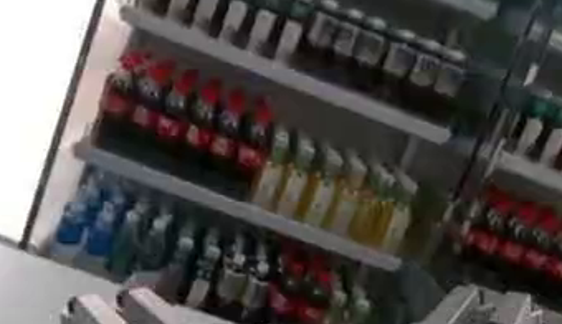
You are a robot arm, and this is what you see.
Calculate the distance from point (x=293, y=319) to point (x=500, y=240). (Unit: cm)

approx 59.5 centimetres

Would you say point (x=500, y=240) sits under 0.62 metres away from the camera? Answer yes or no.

no

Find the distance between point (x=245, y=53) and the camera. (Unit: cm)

Maybe 134.7 centimetres.

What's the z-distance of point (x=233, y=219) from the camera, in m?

1.616 metres or so.

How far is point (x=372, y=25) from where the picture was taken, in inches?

Estimated at 55.5 inches.

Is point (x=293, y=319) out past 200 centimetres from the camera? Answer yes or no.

no

